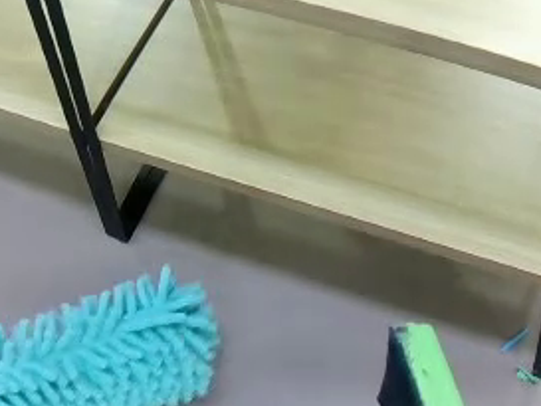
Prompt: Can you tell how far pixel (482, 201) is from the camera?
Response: 49.3 centimetres.

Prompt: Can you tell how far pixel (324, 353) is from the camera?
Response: 60.4 centimetres.

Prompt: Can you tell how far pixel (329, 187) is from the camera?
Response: 49.6 centimetres.

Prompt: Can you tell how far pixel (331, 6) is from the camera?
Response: 33.6 centimetres.

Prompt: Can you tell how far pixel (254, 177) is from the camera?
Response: 49.9 centimetres.

